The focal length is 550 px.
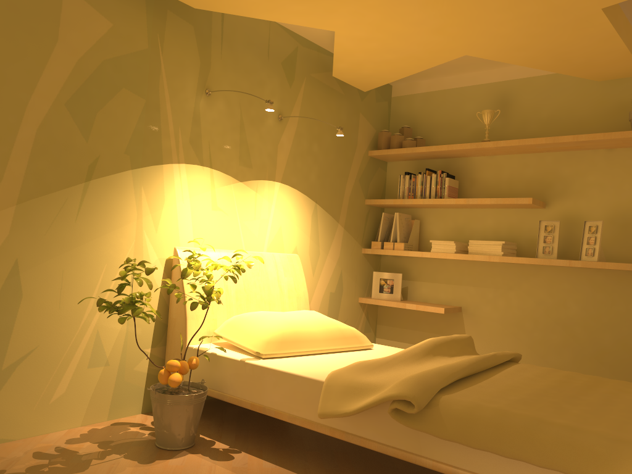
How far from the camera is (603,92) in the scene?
3.68 metres

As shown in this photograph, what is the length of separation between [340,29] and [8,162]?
1.80m

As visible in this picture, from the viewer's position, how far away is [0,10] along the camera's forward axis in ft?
7.52

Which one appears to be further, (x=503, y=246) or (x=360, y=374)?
(x=503, y=246)

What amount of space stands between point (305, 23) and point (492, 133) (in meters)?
1.85

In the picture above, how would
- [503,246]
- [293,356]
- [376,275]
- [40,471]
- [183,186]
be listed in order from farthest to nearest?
[376,275], [503,246], [183,186], [293,356], [40,471]

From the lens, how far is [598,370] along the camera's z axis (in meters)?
3.59

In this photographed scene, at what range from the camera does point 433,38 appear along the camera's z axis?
10.1 ft

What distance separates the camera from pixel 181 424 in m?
2.40

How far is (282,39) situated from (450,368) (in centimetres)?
247

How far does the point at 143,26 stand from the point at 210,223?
111 centimetres

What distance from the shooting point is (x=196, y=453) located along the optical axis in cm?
239

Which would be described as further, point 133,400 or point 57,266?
point 133,400

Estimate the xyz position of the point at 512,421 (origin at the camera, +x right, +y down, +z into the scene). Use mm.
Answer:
(634, 594, 1766)

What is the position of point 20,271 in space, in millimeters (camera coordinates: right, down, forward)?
(-1291, 152, 2388)

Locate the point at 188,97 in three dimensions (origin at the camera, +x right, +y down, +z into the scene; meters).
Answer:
(-0.71, -0.78, 3.06)

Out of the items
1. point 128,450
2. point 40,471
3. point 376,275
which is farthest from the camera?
point 376,275

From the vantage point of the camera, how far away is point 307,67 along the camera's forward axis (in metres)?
3.84

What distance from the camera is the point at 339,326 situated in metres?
3.04

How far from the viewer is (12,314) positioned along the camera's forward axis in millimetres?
2370

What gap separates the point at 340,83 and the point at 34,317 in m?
2.71

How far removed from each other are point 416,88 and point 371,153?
70cm
